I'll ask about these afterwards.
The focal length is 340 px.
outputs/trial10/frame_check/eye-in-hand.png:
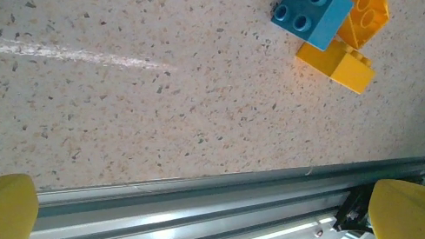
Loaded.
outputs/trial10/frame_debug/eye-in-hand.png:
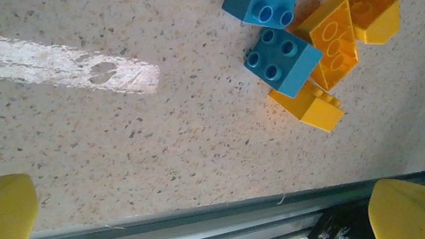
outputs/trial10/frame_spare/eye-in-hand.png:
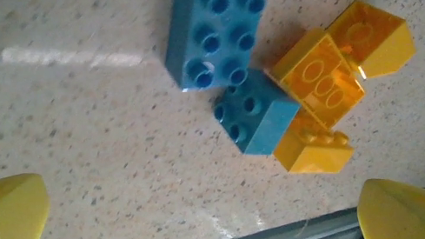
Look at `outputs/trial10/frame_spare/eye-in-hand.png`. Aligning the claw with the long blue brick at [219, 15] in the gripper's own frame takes 6 mm right and 34 mm up.
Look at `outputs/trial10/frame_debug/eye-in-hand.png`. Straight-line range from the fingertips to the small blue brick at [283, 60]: 115 mm.
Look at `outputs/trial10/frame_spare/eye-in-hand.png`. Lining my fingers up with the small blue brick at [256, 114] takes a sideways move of 25 mm right.
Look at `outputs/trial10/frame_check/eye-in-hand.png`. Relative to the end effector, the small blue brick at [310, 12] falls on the right.
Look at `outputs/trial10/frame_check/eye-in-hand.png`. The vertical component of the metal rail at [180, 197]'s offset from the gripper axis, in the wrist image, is 128 mm down.
